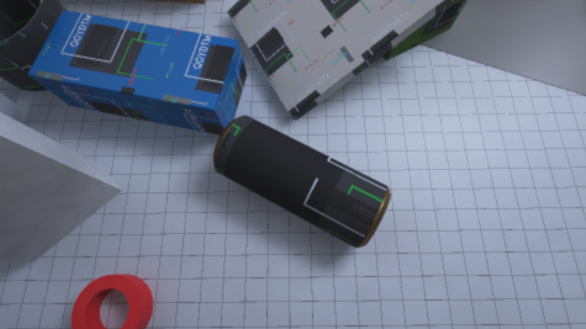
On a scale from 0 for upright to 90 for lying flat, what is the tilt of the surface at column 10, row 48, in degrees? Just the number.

1

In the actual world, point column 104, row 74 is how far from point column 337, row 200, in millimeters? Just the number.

210

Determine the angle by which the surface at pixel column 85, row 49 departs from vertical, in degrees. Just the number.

90

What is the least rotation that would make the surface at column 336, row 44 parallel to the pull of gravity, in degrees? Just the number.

64

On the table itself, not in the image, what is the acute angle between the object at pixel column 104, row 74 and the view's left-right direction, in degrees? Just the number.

12

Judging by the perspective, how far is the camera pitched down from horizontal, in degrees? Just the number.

72

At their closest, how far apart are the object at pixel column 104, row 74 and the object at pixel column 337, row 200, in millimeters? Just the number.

13

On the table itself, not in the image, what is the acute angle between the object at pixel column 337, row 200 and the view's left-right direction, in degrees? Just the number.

29

